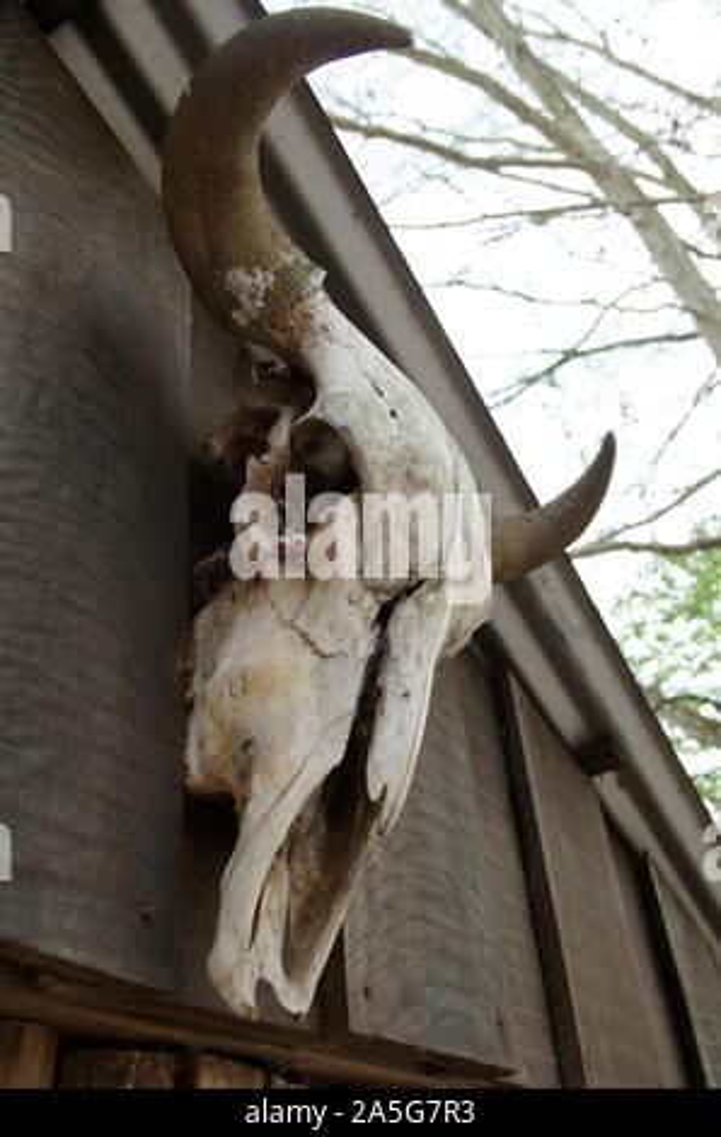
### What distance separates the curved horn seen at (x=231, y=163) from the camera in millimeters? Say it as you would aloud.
one thousand twenty-two millimetres

